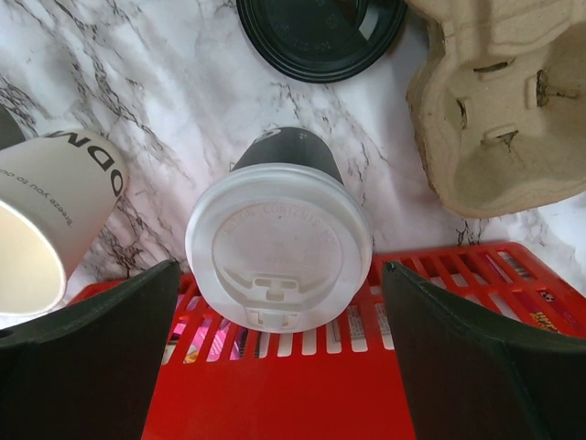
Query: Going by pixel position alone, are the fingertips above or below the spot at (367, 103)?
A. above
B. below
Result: B.
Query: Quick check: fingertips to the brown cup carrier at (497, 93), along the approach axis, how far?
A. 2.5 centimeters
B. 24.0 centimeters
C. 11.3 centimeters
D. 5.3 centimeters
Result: C.
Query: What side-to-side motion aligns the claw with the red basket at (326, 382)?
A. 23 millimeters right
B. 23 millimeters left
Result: A.
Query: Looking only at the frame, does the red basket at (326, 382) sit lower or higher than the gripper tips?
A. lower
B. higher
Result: A.
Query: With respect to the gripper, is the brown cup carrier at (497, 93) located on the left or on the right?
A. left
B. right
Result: B.
